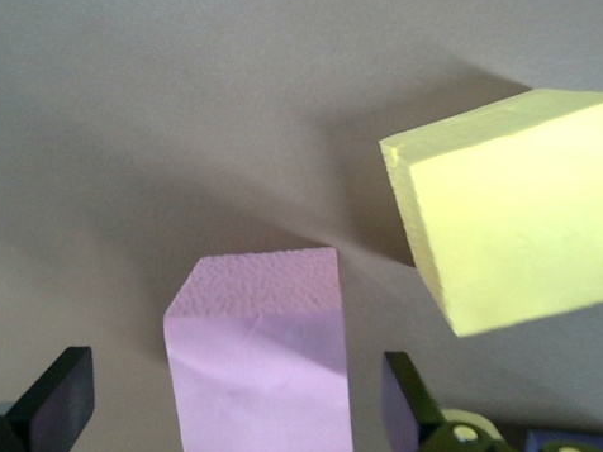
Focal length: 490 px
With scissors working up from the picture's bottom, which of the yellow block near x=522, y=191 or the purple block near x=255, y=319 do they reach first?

the purple block

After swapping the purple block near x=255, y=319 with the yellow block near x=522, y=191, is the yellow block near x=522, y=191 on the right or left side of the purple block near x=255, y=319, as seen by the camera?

left

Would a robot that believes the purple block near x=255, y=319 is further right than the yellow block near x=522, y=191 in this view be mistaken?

yes

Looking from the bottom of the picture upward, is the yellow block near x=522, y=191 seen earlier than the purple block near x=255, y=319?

no

